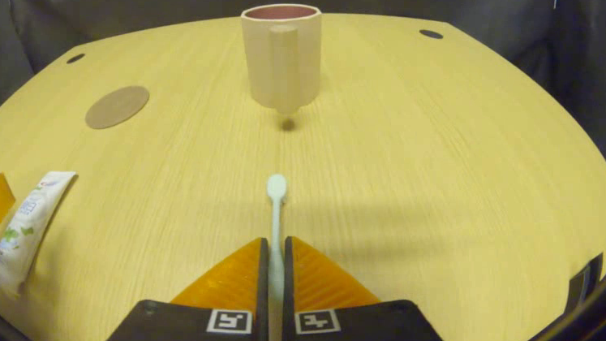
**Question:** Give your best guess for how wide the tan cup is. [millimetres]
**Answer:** 70 mm.

